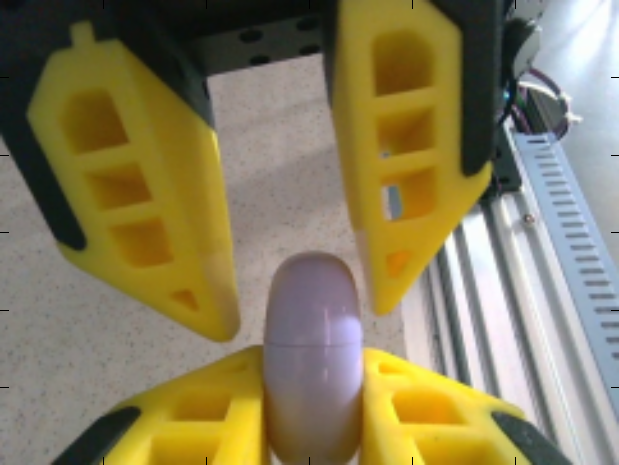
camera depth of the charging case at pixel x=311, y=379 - 65 mm.
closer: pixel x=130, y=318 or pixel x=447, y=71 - Pixel x=447, y=71.
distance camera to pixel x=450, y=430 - 55 mm.
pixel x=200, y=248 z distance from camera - 76 mm.
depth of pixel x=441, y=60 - 62 mm.
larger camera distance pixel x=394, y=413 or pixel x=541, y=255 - Pixel x=541, y=255.
